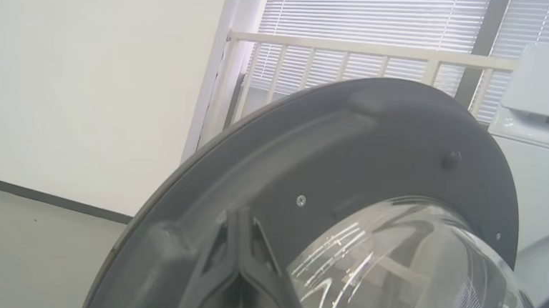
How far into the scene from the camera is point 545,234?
1.381ft

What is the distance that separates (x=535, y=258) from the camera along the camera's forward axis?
434 mm

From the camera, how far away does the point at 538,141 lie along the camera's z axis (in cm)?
43.7

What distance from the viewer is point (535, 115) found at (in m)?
0.449

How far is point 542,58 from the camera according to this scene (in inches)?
17.92

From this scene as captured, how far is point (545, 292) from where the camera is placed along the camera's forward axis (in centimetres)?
42.4

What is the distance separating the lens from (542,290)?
16.74 inches
